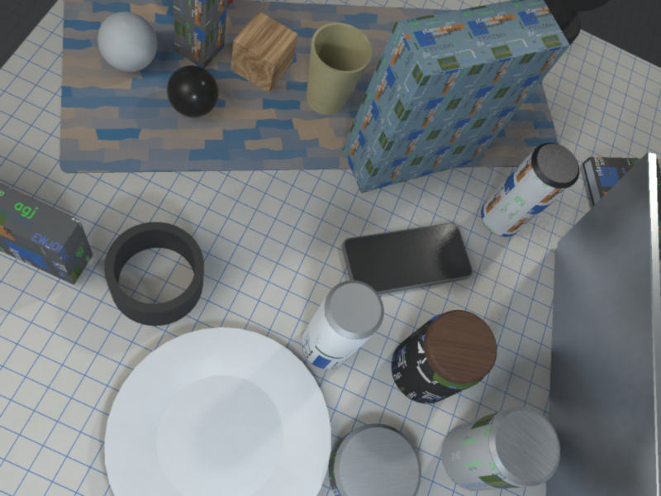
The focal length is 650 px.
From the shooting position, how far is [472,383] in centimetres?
59.2

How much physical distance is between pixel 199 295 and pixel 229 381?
0.091 metres

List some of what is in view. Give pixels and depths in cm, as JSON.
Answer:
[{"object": "jar", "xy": [444, 357], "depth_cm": 57.7}, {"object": "can", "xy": [342, 324], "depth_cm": 54.8}, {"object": "box", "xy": [449, 88], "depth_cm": 58.9}, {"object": "ball", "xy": [192, 91], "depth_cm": 69.7}]

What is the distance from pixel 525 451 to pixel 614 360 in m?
0.116

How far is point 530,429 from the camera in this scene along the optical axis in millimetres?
559

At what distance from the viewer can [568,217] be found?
0.800m

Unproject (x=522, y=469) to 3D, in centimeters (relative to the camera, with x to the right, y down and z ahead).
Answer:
(16.1, 18.6, 54.5)

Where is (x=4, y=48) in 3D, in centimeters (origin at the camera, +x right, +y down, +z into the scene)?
(-88.0, -53.9, 175.0)

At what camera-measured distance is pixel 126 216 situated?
2.254ft

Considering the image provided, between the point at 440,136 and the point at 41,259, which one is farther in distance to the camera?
the point at 440,136

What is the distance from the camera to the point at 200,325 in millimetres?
659

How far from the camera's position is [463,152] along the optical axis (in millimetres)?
754

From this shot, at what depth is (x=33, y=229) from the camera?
1.878 ft

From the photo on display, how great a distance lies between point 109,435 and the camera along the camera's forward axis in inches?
23.16

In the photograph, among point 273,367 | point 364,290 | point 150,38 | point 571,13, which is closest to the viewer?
point 364,290

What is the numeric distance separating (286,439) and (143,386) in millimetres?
146

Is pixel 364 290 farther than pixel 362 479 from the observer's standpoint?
No

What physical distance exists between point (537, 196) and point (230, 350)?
1.156ft
